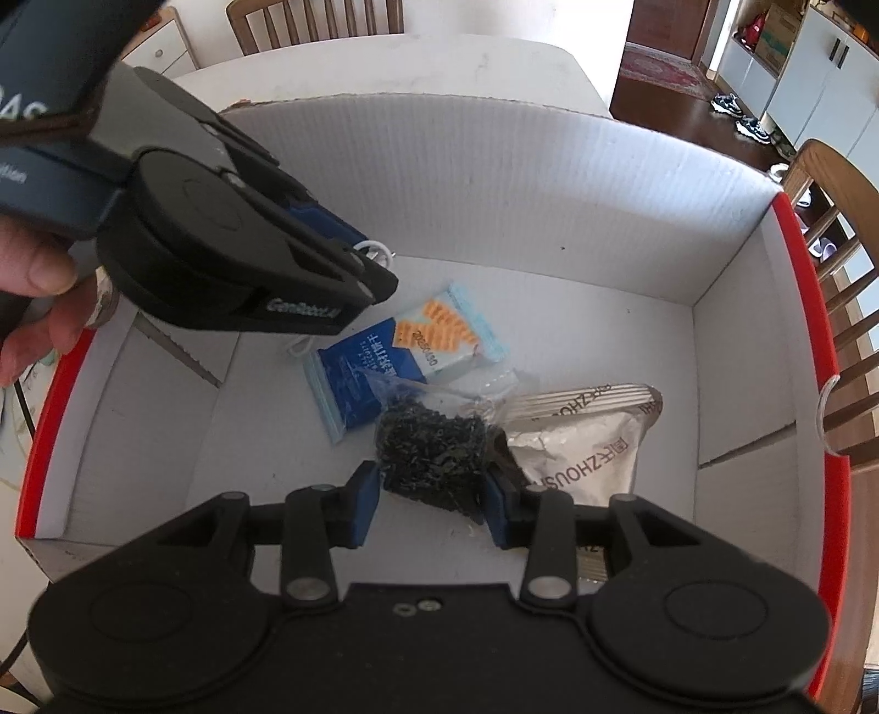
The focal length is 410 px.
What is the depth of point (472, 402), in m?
0.14
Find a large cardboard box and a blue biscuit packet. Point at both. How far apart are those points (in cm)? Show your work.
Large cardboard box: at (618, 251), depth ≈ 19.1 cm
Blue biscuit packet: at (438, 340), depth ≈ 19.7 cm
Gap in the image plane ≈ 10.6 cm
Depth gap = 19.7 − 19.1 = 0.6 cm
Distance = √(gap in the image plane² + depth gap²) = √(10.6² + 0.6²) = 10.6 cm
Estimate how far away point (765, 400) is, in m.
0.13
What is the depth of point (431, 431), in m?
0.14
